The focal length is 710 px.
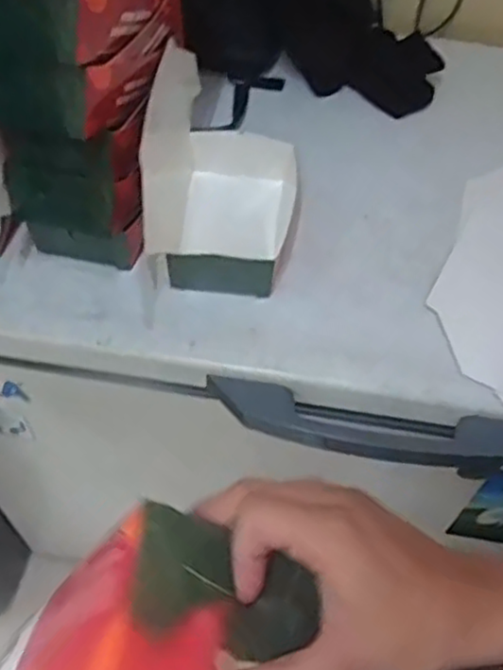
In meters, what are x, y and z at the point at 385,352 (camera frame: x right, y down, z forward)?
(0.137, 0.018, 0.730)

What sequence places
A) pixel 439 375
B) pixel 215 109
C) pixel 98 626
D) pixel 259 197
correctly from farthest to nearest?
pixel 215 109 > pixel 259 197 > pixel 439 375 > pixel 98 626

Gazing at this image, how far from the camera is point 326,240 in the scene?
797mm

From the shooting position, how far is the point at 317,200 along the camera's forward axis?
82.6cm

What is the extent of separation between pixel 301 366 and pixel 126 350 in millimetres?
180

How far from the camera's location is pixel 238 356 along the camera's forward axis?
0.73m

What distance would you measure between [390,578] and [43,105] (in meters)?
0.51

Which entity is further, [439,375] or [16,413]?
[16,413]

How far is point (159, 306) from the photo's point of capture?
0.76m

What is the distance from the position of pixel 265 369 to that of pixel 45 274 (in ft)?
0.86

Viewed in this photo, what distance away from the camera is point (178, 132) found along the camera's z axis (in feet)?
2.60

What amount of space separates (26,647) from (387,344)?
48.3 centimetres

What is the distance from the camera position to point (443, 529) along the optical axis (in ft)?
3.20

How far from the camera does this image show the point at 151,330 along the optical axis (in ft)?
2.43

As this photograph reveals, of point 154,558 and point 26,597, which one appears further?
point 26,597

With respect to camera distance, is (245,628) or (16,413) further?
(16,413)

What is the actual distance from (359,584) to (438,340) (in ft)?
1.56

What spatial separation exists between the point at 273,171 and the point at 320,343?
0.736 ft

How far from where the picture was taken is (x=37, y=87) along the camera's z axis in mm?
614

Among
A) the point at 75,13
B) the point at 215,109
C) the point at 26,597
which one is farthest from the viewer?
the point at 26,597

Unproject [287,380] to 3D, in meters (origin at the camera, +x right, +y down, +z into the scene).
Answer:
(0.037, 0.046, 0.721)

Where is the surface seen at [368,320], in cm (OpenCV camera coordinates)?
(12.3, -1.4, 74.9)

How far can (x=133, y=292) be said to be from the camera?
76.7 centimetres
